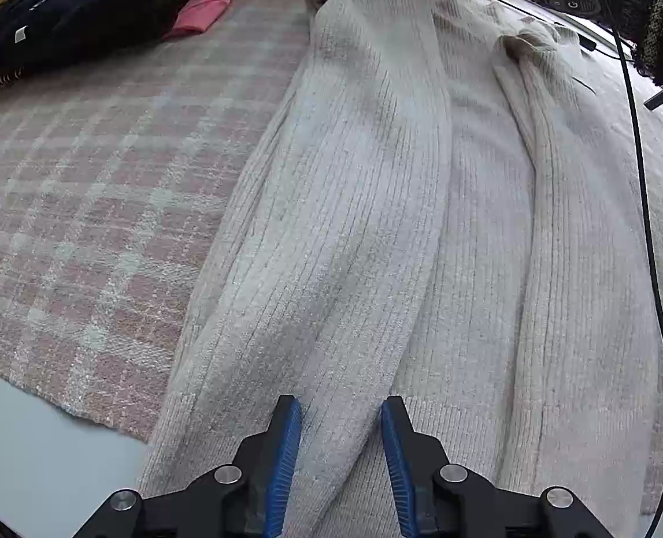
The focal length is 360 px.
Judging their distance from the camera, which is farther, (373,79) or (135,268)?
(373,79)

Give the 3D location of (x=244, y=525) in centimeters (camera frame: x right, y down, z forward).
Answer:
(-2.0, 5.4, 5.9)

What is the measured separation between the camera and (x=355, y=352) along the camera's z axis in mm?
126

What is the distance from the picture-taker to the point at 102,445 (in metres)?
0.114

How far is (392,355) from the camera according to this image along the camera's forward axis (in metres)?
0.128

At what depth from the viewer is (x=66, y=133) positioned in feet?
0.632

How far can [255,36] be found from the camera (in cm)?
24.7

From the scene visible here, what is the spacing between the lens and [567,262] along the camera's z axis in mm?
155

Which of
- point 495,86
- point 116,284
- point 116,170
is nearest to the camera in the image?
point 116,284

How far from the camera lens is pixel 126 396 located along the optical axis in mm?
125

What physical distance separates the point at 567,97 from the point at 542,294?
199mm

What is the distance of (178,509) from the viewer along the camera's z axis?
2.45 inches

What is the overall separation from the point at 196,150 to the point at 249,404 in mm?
146

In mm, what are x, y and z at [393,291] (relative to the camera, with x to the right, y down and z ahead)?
(25, 9, 139)

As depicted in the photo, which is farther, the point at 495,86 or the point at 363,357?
the point at 495,86

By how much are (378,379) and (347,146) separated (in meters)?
0.110

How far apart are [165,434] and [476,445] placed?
0.388 feet
